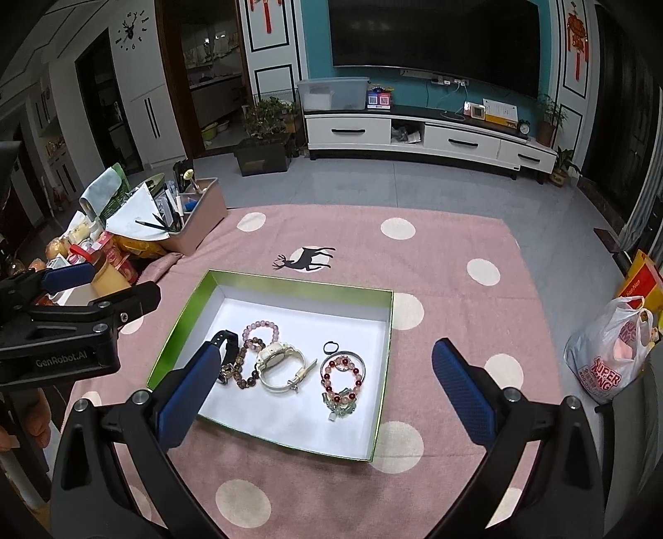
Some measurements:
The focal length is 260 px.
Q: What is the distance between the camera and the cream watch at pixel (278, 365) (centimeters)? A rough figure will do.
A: 33 cm
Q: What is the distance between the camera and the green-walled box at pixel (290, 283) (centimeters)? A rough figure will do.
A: 34 cm
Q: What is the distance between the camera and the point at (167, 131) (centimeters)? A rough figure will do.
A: 200 cm
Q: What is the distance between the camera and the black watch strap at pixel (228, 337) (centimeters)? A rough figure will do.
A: 31 cm
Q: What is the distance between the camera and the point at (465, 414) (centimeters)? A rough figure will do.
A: 7 cm
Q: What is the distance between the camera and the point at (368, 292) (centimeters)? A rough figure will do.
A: 32 cm
